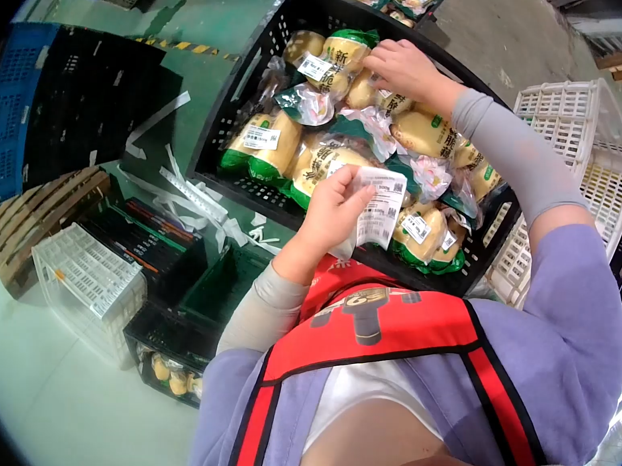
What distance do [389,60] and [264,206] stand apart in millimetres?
308

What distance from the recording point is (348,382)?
195 millimetres

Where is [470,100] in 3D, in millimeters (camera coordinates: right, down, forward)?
(209, -176, 241)

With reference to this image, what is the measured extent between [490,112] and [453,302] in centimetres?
24.6

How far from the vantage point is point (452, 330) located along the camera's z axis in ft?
0.63

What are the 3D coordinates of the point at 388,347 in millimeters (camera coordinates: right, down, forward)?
(69, 104, 198)

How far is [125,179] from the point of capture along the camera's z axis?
1218 mm

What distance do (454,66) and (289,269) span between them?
0.41 m

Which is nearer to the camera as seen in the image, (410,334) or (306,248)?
(410,334)

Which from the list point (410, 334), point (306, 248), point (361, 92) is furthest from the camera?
point (361, 92)

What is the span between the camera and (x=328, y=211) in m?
0.30

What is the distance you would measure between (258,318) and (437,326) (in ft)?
0.73

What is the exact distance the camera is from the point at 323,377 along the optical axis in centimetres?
19.6

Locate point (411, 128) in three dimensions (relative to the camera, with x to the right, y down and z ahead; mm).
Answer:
(181, -190, 392)

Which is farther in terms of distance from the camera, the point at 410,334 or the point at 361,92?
the point at 361,92

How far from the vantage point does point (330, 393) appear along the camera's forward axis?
190 millimetres

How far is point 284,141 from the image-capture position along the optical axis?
40.4 cm

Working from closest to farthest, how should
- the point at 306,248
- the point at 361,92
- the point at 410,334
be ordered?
the point at 410,334 < the point at 306,248 < the point at 361,92

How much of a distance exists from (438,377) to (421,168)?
0.35 meters

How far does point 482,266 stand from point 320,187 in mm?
401

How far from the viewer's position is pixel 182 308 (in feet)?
2.63

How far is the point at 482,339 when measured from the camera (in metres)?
0.17
